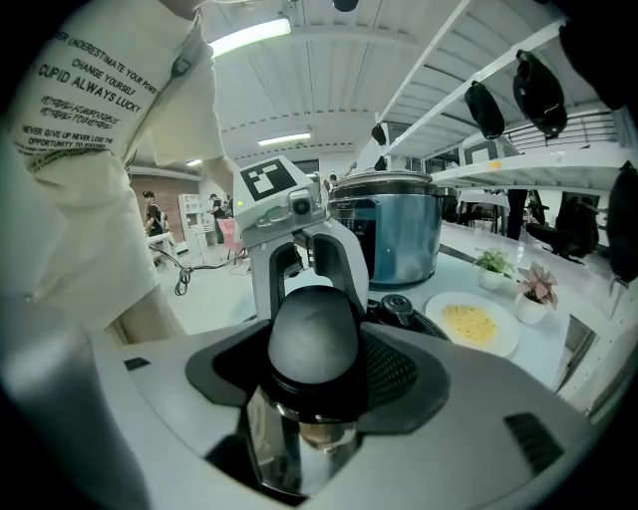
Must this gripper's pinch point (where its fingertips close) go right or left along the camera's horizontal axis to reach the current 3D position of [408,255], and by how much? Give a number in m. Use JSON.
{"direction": "right", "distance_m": 0.162}

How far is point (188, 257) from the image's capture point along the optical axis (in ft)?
11.52

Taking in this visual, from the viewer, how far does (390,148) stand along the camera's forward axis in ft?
4.21

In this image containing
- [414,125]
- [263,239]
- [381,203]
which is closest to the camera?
[263,239]

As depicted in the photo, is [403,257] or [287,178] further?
[403,257]

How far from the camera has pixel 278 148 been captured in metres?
4.26

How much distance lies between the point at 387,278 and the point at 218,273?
2.70 meters

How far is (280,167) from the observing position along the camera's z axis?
17.0cm

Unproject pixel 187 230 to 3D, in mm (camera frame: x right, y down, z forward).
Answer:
(-4470, -723, 4289)

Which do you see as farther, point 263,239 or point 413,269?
point 413,269

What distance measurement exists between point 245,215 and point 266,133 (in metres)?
4.25

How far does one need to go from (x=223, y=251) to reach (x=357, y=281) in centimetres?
421.7

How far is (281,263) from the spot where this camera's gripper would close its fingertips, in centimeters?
8.0

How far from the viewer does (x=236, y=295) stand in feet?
5.30

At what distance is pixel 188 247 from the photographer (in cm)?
439.1

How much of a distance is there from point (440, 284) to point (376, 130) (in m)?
1.86

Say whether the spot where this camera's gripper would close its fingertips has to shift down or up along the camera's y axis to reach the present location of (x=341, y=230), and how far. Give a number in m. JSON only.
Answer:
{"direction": "up", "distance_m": 0.076}

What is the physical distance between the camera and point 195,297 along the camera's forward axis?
1597 mm

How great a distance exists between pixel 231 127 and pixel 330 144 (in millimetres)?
3019

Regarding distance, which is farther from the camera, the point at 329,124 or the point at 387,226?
the point at 329,124

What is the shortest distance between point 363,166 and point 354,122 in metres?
1.74

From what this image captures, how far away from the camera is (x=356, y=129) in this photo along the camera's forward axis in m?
3.29

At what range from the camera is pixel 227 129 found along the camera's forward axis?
2560 millimetres

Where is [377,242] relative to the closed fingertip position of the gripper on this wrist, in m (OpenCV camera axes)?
(0.105, -0.067, 0.127)

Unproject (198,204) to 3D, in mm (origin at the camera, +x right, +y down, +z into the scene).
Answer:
(-4440, -1765, 4718)

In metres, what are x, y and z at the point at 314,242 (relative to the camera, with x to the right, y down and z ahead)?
(-0.002, -0.010, 0.173)

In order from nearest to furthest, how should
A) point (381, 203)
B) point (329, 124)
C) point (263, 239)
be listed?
point (263, 239), point (381, 203), point (329, 124)
